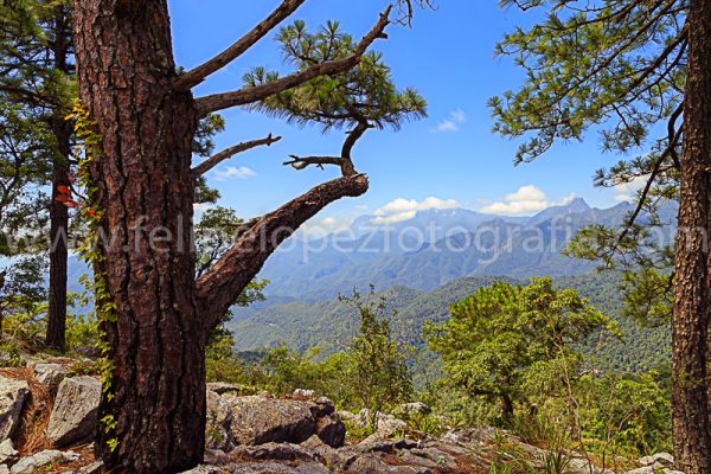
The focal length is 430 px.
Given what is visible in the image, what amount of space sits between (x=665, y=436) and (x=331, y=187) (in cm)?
1498

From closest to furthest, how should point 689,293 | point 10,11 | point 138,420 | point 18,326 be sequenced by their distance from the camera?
point 138,420
point 689,293
point 10,11
point 18,326

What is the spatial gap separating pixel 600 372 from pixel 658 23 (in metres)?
5.09

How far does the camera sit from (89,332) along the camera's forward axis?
417 inches

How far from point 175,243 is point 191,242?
0.13m

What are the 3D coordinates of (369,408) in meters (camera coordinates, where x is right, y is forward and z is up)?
(0.19, 6.09, -2.42)

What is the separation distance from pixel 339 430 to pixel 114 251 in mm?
3070

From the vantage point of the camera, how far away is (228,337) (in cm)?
1324

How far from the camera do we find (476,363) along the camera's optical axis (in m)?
14.9

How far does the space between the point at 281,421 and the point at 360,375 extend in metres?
2.68

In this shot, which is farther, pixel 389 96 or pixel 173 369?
pixel 389 96

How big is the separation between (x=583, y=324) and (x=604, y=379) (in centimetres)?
1218

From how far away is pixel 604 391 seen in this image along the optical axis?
11.2ft

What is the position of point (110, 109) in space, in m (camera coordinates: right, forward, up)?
(-1.32, 2.32, 0.68)

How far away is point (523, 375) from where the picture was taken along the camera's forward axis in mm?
13742

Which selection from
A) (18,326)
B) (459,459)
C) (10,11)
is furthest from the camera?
(18,326)

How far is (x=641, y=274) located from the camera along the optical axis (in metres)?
6.39

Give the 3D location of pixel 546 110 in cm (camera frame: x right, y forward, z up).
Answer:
(254, 574, 168)

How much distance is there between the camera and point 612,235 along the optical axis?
657 centimetres

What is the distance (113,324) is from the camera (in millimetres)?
2305

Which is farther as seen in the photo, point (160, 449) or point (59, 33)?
point (59, 33)

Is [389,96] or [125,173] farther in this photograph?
[389,96]

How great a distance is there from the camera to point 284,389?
6598mm
